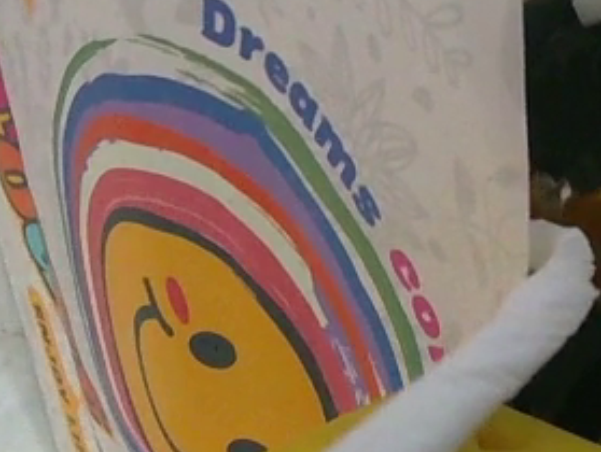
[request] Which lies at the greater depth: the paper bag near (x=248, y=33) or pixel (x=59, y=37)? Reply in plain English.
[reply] Of the paper bag near (x=248, y=33) and pixel (x=59, y=37), the more remote from the camera is pixel (x=59, y=37).
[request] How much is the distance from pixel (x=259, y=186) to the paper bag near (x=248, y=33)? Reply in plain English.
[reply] The 3D distance between pixel (x=259, y=186) and the paper bag near (x=248, y=33) comes to 0.9 inches.
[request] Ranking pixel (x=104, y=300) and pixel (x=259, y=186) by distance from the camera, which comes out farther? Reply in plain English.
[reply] When pixel (x=104, y=300) and pixel (x=259, y=186) are compared by camera distance, the farther is pixel (x=104, y=300).
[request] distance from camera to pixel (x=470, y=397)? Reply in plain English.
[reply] Pixel (x=470, y=397) appears at a camera distance of 3.0 inches.
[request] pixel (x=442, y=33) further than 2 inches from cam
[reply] yes
